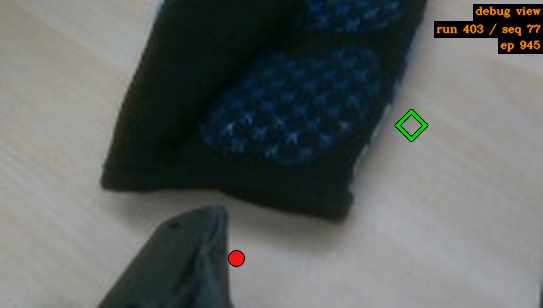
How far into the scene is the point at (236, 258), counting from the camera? approx. 168 mm
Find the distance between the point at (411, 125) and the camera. approx. 180 mm
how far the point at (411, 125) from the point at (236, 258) approx. 64 mm
